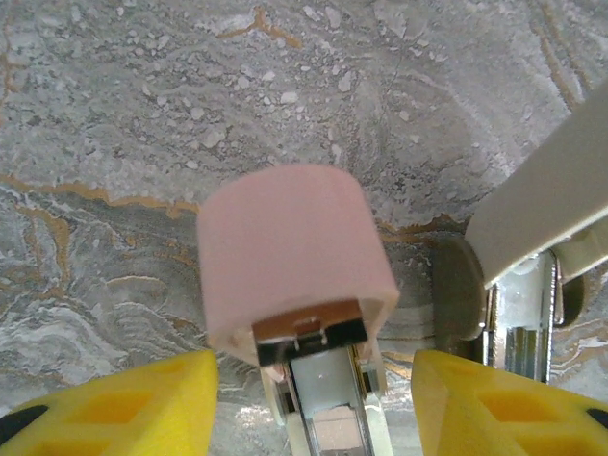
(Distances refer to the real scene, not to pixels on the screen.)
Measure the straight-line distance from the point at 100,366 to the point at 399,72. 4.6 inches
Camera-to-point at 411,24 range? 4.0 inches
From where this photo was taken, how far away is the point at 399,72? 4.0 inches
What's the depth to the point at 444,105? 4.1 inches
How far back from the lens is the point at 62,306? 4.1 inches
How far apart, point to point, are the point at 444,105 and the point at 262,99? 2.0 inches
